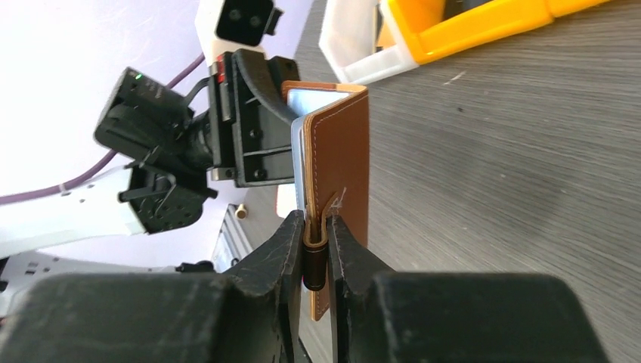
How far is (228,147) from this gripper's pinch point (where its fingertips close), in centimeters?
12.6

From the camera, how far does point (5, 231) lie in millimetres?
305

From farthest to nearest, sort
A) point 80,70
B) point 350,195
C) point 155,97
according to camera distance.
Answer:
point 80,70
point 155,97
point 350,195

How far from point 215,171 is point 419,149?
0.207 metres

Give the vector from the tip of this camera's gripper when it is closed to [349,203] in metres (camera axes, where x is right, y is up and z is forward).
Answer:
(0.017, 0.006, 0.016)

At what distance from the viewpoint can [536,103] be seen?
0.816ft

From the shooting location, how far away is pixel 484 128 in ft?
0.923

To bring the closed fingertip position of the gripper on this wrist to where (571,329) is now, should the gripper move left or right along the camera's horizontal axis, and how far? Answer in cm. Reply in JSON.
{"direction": "right", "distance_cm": 2.7}

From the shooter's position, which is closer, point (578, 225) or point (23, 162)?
point (578, 225)

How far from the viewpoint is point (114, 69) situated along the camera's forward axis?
0.605 metres

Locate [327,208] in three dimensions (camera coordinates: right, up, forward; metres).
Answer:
(0.002, -0.011, 0.141)

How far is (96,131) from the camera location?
0.271 m

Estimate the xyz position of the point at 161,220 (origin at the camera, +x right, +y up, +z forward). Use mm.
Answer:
(-165, -39, 333)

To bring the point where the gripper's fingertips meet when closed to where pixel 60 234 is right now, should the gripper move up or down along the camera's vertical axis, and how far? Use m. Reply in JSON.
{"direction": "down", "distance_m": 0.035}

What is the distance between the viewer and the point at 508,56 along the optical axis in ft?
0.904

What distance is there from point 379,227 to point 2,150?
2.220 ft

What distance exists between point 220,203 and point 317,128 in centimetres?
72.7

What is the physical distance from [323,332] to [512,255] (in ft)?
0.831

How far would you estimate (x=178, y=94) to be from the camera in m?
0.291

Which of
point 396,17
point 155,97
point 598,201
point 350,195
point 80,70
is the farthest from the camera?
point 80,70

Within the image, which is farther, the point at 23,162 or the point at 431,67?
the point at 23,162

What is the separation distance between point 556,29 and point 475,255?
0.185m

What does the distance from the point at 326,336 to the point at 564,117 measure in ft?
1.102

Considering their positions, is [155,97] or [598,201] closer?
[598,201]

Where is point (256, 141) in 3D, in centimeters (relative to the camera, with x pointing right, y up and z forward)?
(-4.8, 3.1, 24.0)

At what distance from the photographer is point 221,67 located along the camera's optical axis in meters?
0.240

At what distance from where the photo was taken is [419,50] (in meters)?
0.309
